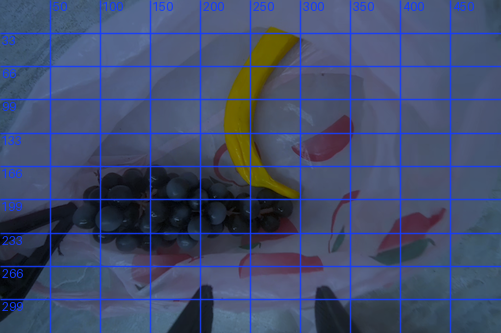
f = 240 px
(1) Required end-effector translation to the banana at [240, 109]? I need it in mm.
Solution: Approximately 19 millimetres left, 30 millimetres up and 157 millimetres forward.
